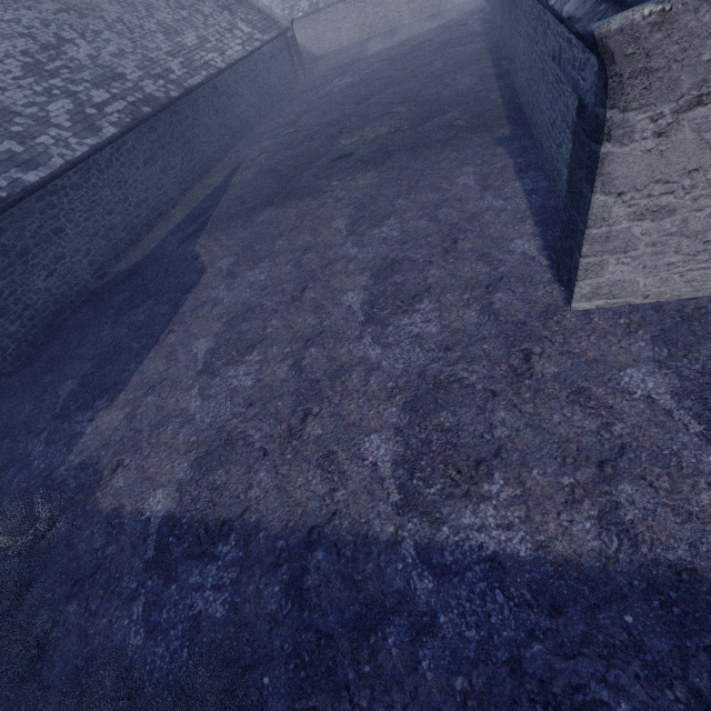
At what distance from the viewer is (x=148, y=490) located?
17.6 ft

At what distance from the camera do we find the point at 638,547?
330cm

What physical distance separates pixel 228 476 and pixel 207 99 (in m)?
18.6

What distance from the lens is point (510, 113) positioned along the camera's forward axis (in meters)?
10.8

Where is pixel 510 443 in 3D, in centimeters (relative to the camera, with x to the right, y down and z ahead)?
(186, 106, 426)

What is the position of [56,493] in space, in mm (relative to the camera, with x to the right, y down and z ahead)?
(-4948, 2286, 5875)

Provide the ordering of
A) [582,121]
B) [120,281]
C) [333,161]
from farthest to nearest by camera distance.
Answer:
[333,161] → [120,281] → [582,121]

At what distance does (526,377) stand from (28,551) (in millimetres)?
7241

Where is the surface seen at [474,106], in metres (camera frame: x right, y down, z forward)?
(4.08, -8.53, 12.16)

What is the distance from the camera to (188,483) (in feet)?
17.2

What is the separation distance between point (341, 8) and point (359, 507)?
40153 mm

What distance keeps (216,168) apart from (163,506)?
16.3 meters

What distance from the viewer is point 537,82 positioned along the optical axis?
28.0 feet

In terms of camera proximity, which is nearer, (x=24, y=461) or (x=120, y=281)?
(x=24, y=461)

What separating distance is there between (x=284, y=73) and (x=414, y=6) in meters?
14.4

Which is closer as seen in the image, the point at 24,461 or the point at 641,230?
the point at 641,230

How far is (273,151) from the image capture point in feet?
51.4

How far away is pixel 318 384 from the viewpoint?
19.0ft

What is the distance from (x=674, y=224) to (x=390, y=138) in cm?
1062

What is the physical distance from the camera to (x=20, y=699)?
397 centimetres

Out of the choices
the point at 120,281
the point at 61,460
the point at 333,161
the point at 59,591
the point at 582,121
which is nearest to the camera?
the point at 582,121

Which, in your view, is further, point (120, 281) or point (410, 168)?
point (120, 281)

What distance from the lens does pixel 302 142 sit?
15.3 metres
